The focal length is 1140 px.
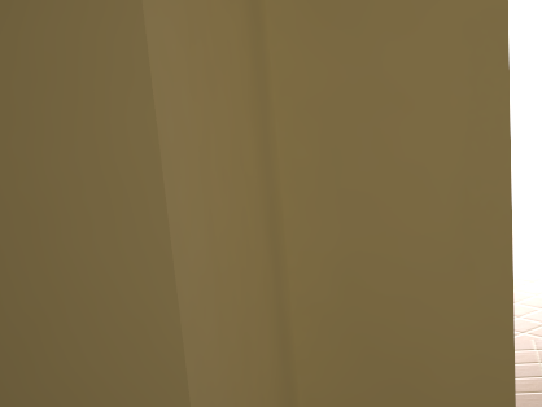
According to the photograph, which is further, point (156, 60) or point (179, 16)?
point (179, 16)

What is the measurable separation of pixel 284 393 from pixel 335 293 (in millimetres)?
269

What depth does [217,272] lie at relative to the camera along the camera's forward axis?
1.53 metres

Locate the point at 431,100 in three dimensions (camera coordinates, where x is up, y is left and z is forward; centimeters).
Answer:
(20, -31, 220)

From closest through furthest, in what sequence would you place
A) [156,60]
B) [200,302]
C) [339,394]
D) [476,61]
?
[156,60]
[200,302]
[476,61]
[339,394]

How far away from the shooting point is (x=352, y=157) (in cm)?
224

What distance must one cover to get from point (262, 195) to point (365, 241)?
0.34m

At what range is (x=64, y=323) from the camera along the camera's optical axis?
4.30ft

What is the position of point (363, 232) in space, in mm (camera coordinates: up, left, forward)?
(-57, -183, 2265)

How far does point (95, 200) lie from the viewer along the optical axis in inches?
50.4

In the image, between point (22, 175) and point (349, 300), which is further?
point (349, 300)

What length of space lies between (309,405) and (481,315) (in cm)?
41

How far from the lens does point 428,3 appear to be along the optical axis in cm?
217

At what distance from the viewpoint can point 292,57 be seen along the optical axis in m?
2.22

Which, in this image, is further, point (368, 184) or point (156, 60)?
point (368, 184)

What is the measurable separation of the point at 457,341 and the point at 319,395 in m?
0.31

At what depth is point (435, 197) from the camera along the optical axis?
2235mm

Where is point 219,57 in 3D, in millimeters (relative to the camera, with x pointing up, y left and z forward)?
(201, 68, 1672)

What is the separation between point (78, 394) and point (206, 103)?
1.43 ft

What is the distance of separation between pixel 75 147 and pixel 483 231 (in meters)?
1.15

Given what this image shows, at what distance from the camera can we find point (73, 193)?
1281mm

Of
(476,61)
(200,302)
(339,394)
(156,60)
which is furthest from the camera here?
(339,394)

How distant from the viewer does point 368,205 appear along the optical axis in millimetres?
2254
